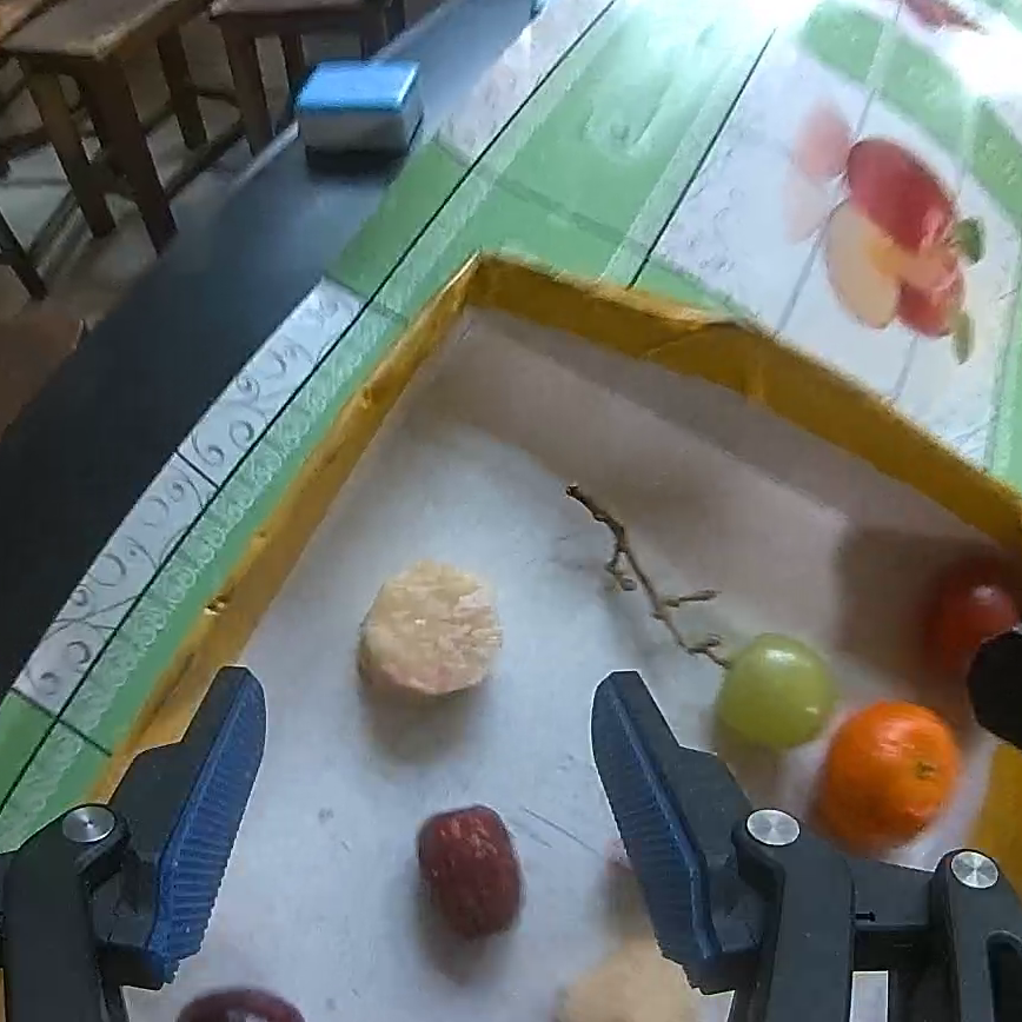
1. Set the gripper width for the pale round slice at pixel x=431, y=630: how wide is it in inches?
about 1.1 inches
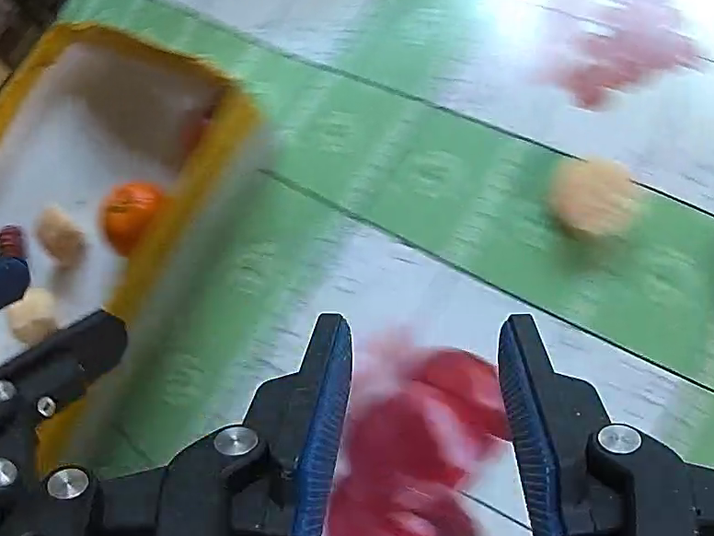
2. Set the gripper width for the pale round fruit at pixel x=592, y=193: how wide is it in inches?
about 1.2 inches
